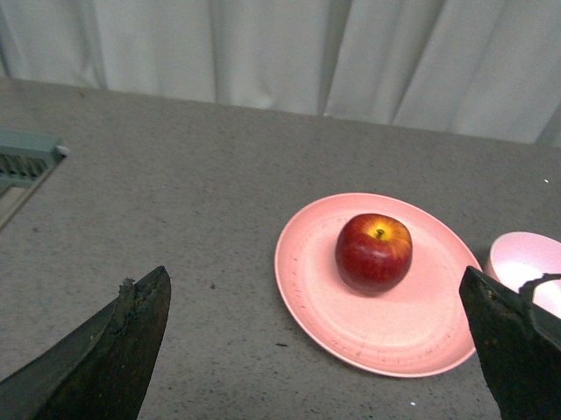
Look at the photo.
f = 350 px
**Question:** With the picture turned half a revolution, where would the apple lie relative to the gripper, right or left?
A. right B. left
**Answer:** B.

**Question:** For a narrow frame that holds only half the photo, right or left, which half should go in so the apple is included?
A. left B. right
**Answer:** B.

